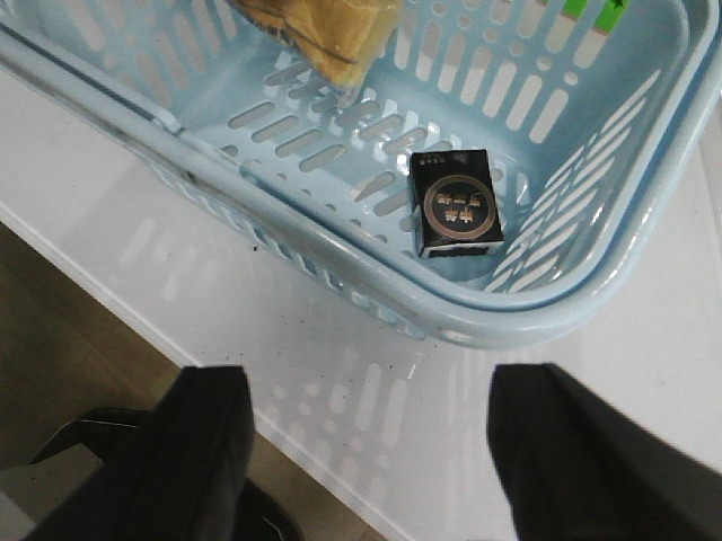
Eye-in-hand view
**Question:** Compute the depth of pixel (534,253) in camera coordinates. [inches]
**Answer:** Approximately 11.3 in

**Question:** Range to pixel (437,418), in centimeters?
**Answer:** Approximately 36.3 cm

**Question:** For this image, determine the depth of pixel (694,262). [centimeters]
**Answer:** Approximately 40.7 cm

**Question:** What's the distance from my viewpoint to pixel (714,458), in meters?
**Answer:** Approximately 0.359 m

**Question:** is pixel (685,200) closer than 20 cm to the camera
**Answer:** No

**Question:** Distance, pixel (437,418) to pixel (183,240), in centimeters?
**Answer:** Approximately 21.5 cm

